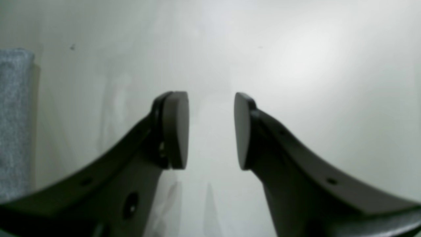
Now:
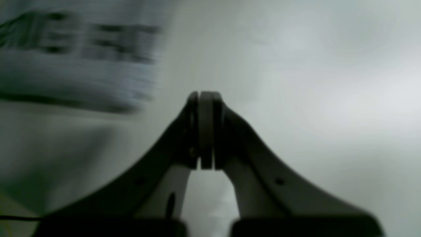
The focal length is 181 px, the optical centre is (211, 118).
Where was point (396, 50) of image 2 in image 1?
[203, 15]
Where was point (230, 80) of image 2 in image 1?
[60, 97]
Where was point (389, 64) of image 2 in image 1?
[201, 29]
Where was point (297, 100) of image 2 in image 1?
[129, 91]
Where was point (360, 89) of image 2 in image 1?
[183, 60]
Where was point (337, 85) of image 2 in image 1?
[160, 64]
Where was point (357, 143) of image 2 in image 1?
[197, 107]
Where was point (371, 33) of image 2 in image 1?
[176, 9]
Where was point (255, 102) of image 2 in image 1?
[90, 108]
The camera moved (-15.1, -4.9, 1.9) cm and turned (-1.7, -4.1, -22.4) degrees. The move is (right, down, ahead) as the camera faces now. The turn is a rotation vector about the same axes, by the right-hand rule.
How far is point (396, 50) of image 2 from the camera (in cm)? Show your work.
Match in image 1: (203, 15)
Lens distortion: small
Without the rotation = (203, 15) rotated by (1.7, 4.1, 22.4) degrees = (258, 14)
Parallax in x = 258 − 396 = -138 px
Pixels from centre = 258 − 211 = 47 px
Depth = (focal length × move right − pixels from centre × move ahead) ÷ parallax = (181 × (-15.1) − 47 × 1.9) ÷ (-138) = (-2733.1 − 89.3) ÷ (-138) = -2822.4 ÷ (-138) = 20.5 cm
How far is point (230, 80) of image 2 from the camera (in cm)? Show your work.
Match in image 1: (60, 97)
Lens distortion: small
Without the rotation = (60, 97) rotated by (1.7, 4.1, 22.4) degrees = (99, 42)
Parallax in x = 99 − 230 = -131 px
Pixels from centre = 99 − 211 = -112 px
Depth = (focal length × move right − pixels from centre × move ahead) ÷ parallax = (181 × (-15.1) − (-112) × 1.9) ÷ (-131) = (-2733.1 − (-212.8)) ÷ (-131) = -2520.3 ÷ (-131) = 19.2 cm
